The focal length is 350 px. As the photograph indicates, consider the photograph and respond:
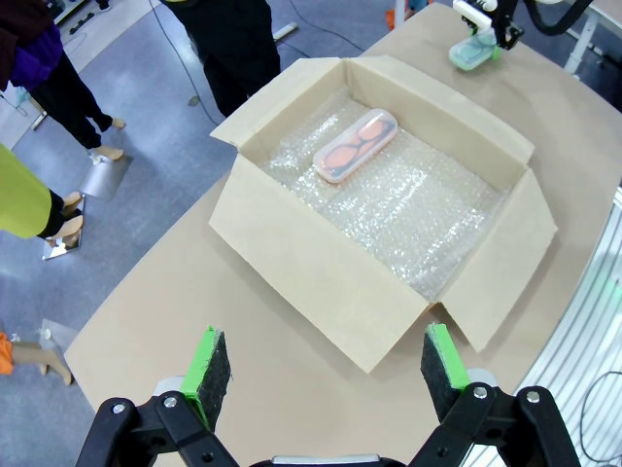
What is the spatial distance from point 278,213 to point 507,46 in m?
0.57

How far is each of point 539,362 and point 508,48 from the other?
623mm

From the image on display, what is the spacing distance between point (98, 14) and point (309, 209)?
159.01 inches

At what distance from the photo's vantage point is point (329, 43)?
1.96 m

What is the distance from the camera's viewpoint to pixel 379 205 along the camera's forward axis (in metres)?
0.54

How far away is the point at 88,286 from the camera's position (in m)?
1.60

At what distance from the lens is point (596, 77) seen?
1682mm

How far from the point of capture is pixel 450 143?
53.0 centimetres

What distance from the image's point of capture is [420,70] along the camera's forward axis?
63.5 centimetres

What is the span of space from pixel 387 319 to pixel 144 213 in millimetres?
1636

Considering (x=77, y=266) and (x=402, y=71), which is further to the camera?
(x=77, y=266)

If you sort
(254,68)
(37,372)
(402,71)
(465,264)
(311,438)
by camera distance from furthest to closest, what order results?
(37,372) > (254,68) > (402,71) > (311,438) > (465,264)

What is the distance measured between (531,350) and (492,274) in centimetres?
15.8

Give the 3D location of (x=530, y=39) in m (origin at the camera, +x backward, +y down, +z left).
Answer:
(-1.830, -1.387, -1.529)

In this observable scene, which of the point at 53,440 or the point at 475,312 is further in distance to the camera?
the point at 53,440

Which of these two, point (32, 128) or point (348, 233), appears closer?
point (348, 233)

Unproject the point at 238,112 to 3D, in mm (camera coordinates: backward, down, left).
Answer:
(-586, -222, 127)

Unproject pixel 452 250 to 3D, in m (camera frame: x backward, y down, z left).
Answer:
(-0.494, 0.017, -0.210)

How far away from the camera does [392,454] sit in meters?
0.42

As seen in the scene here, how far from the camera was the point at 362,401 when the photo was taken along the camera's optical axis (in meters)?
0.45

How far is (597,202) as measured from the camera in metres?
0.50

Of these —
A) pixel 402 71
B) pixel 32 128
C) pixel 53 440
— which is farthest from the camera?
pixel 32 128

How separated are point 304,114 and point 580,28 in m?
2.92
